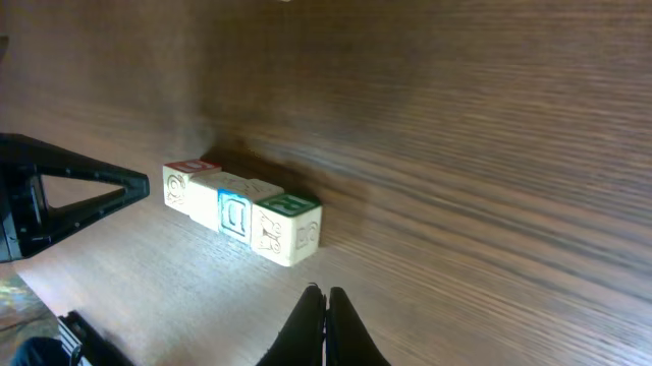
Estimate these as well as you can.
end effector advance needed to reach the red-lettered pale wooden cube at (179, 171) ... 133 mm
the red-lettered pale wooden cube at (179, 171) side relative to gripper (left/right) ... Left
